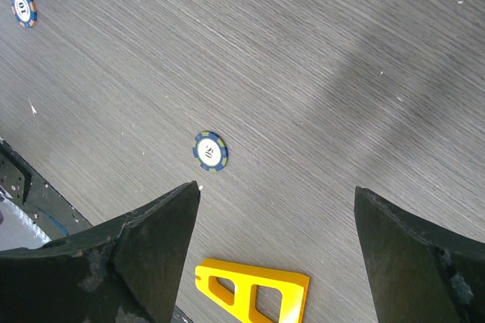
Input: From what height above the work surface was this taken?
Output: 222 mm
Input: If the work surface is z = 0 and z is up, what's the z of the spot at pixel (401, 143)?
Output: 0 mm
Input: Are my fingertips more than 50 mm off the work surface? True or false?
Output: true
